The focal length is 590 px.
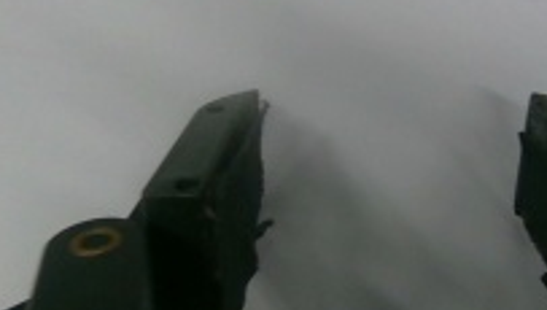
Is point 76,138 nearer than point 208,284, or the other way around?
point 208,284

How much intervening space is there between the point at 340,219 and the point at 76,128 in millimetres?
57

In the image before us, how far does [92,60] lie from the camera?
12.8 cm

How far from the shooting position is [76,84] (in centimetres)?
12.7

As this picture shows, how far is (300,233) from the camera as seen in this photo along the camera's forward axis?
4.41 inches

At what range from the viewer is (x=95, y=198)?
0.108m

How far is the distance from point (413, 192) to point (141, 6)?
0.072 meters

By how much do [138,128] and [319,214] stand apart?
0.041 meters

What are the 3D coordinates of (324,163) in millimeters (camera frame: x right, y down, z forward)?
(10, 1, 117)

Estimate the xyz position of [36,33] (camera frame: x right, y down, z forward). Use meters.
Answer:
(-0.051, -0.027, 0.131)

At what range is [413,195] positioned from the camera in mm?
113

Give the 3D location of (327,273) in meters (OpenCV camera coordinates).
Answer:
(0.010, 0.022, 0.109)

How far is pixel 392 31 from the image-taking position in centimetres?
12.4

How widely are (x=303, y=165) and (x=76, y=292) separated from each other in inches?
2.42

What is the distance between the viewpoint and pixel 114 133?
0.123m

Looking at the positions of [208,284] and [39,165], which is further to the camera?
[39,165]

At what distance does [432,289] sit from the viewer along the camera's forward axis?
10.7 cm

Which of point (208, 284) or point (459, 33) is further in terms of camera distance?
point (459, 33)

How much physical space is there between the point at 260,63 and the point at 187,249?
6.2 centimetres

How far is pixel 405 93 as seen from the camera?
0.397 feet

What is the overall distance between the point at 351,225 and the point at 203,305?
1.79 inches
